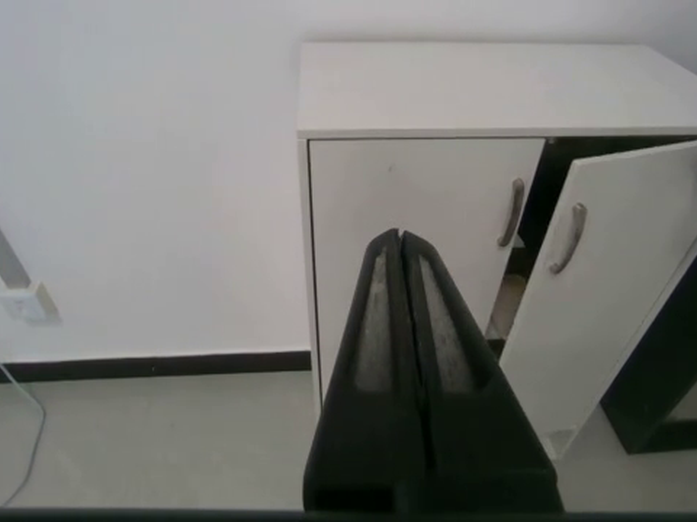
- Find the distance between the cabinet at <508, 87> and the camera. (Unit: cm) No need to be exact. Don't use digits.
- Fifty-two centimetres
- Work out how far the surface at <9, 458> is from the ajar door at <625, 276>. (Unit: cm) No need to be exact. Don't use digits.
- One hundred fifteen centimetres
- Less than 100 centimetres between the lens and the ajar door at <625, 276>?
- Yes
